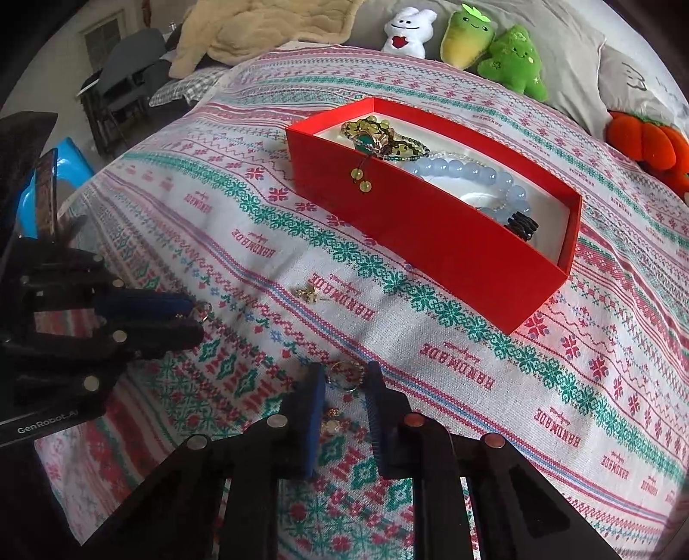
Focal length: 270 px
farther item, the spot at x=402, y=238 vs the spot at x=184, y=411 - the spot at x=402, y=238
which farther the spot at x=207, y=153 or the spot at x=522, y=196 - the spot at x=207, y=153
farther of the spot at x=225, y=267 and the spot at x=161, y=332 - the spot at x=225, y=267
